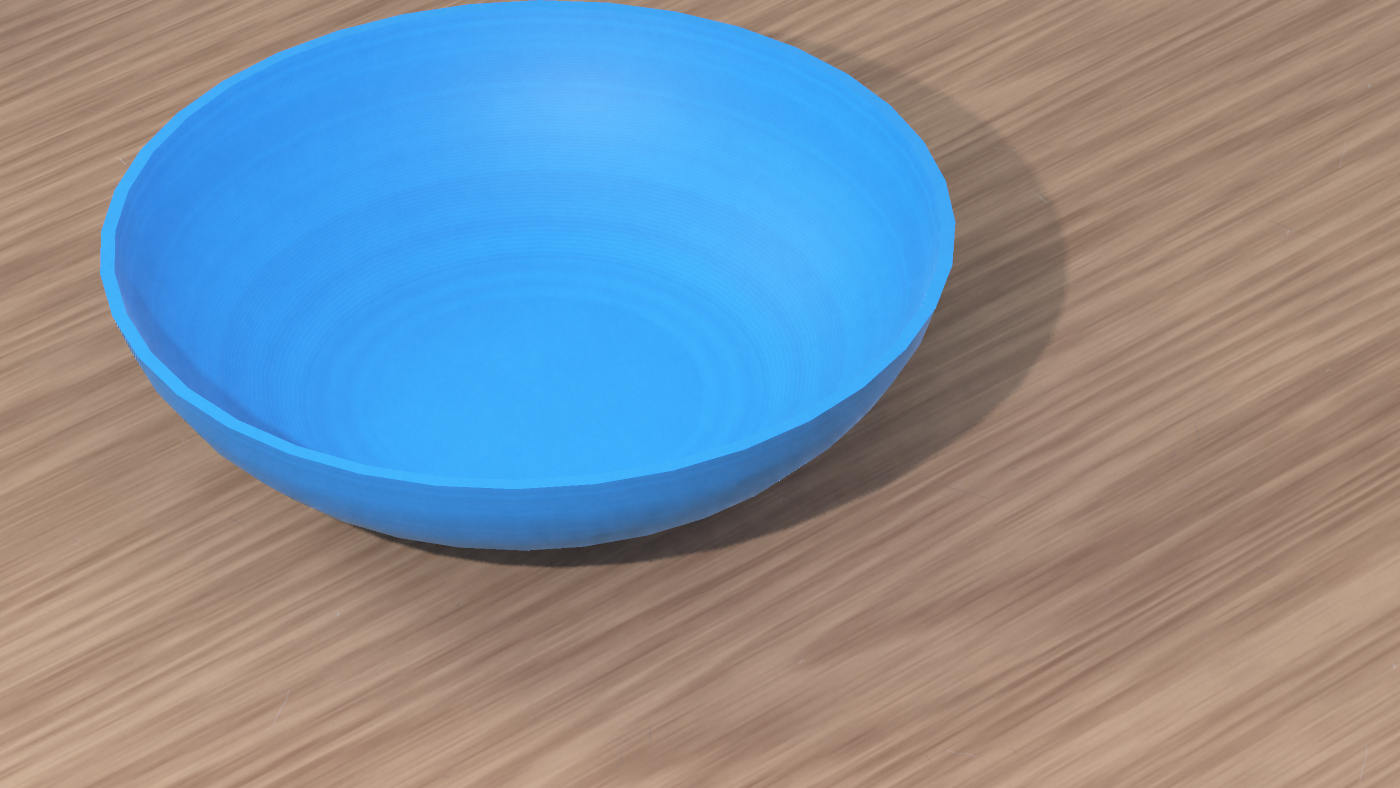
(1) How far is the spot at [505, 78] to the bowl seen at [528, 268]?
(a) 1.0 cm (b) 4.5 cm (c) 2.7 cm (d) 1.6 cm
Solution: (b) 4.5 cm
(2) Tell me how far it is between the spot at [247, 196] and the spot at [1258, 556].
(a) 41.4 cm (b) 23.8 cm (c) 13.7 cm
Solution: (b) 23.8 cm
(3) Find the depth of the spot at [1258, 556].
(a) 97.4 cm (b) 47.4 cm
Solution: (a) 97.4 cm
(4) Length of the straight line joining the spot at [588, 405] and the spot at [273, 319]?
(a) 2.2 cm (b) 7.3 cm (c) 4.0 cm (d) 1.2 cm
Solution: (b) 7.3 cm
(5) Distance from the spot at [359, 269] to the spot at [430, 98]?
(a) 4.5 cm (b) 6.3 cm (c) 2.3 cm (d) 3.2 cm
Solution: (a) 4.5 cm
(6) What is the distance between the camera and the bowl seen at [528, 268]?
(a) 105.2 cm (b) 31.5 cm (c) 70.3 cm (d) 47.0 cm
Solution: (a) 105.2 cm
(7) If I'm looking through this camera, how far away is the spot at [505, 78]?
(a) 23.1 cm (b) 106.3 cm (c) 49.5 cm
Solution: (b) 106.3 cm
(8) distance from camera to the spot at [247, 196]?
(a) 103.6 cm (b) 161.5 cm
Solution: (a) 103.6 cm
